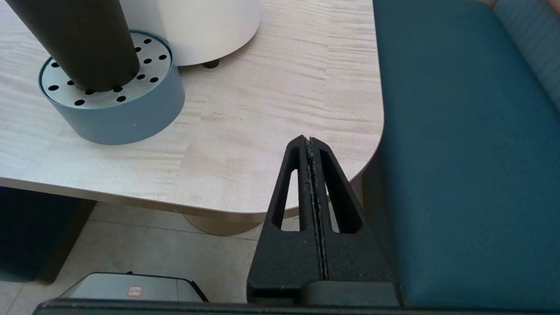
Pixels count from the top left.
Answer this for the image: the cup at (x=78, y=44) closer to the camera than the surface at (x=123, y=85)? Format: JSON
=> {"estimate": true}
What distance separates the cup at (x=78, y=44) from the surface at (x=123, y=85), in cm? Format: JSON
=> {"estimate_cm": 4.9}
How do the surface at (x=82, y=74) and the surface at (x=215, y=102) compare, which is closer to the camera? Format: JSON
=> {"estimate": "surface at (x=82, y=74)"}
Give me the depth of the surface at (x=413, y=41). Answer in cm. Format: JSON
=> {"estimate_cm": 92.3}
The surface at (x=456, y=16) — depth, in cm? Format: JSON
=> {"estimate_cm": 101.7}
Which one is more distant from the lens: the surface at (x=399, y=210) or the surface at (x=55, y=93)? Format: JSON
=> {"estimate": "surface at (x=399, y=210)"}
